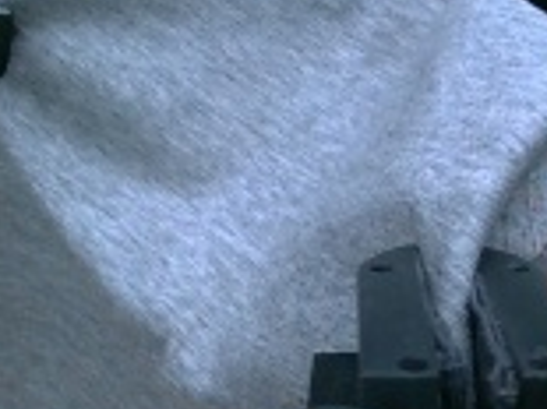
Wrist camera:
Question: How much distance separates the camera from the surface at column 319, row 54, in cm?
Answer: 18.3cm

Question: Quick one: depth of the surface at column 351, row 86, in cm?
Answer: 17.6cm

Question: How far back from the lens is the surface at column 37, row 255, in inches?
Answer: 7.6in

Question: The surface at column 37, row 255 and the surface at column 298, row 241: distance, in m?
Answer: 0.071m

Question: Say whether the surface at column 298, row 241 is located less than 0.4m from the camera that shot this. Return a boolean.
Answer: true

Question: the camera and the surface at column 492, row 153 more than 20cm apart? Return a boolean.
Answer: false

